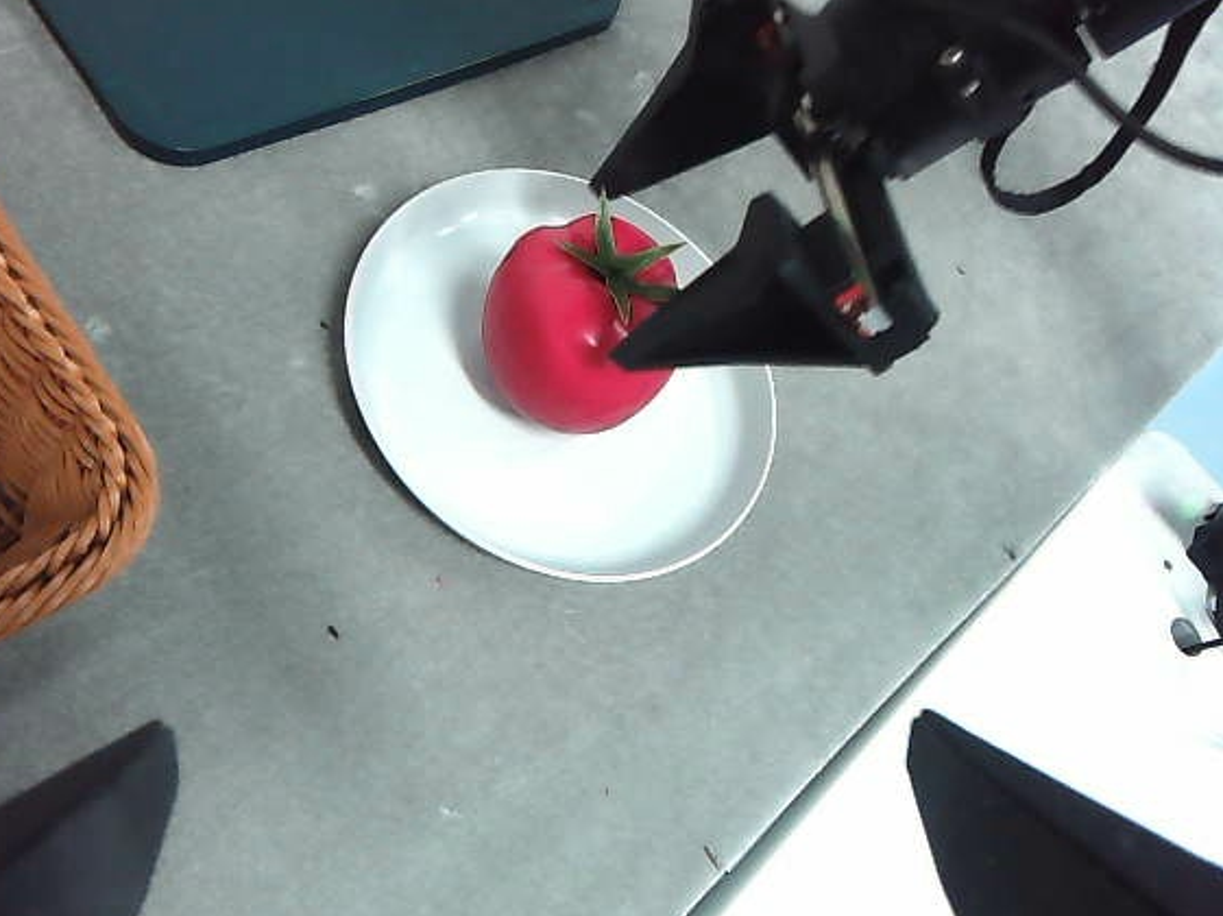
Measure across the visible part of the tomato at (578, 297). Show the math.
Physical size ≈ 7.9 cm
Opposite edges: (572, 430), (583, 219)
Size in the image = √((583 − 572)² + (430 − 219)²) = 211 px
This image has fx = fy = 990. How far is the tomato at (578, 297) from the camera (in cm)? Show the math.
Distance from the camera = focal length × physical size ÷ size in the image = 990 × 7.9 ÷ 211 = 37.1 cm
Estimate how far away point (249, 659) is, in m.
0.332
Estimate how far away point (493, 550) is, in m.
0.365
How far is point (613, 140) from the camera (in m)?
0.484
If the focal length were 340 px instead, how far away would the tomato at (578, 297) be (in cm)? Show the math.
Distance from the camera = focal length × physical size ÷ size in the image = 340 × 7.9 ÷ 211 = 12.7 cm
